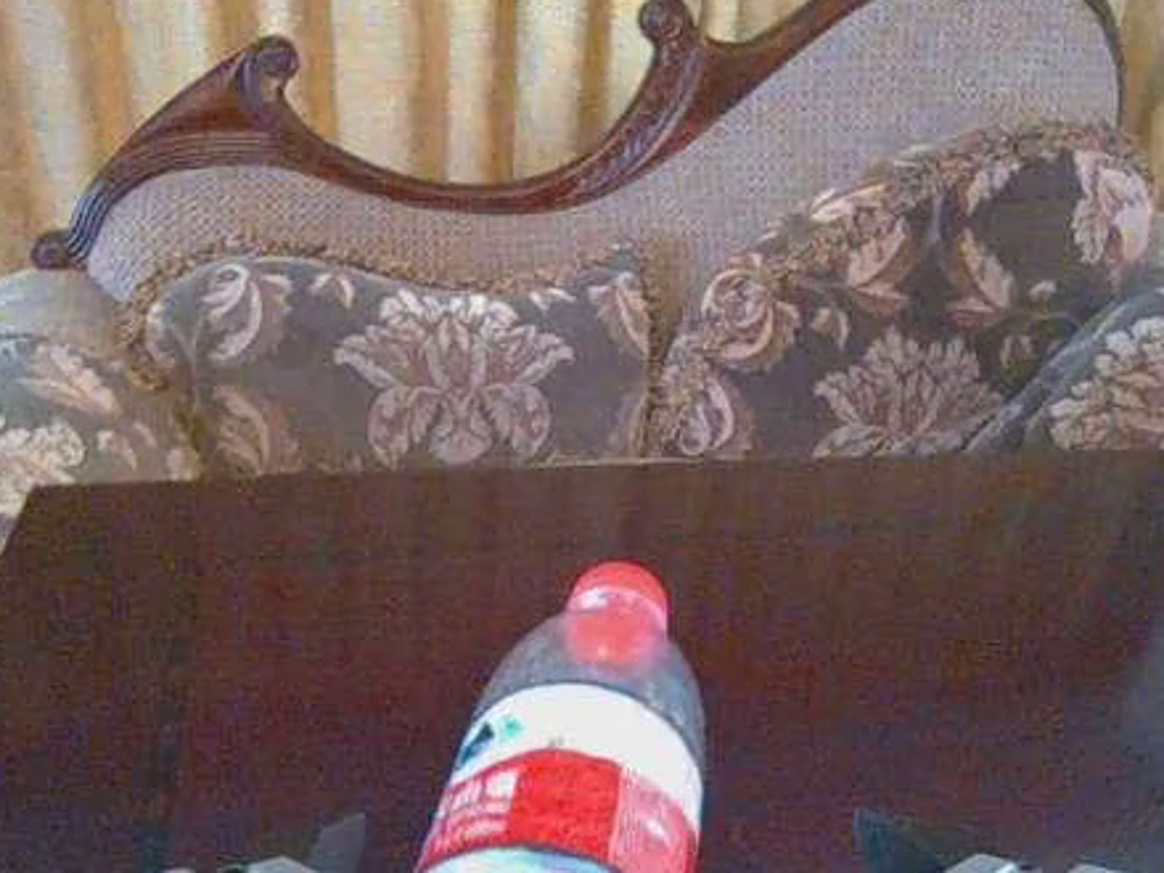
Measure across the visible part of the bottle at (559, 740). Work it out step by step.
True size ≈ 5.9 cm
Endpoints: (464, 740), (702, 740)
Size in pixels = 702 - 464 = 238 px
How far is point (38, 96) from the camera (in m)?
1.816
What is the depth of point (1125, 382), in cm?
123.3
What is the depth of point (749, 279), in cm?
143.6
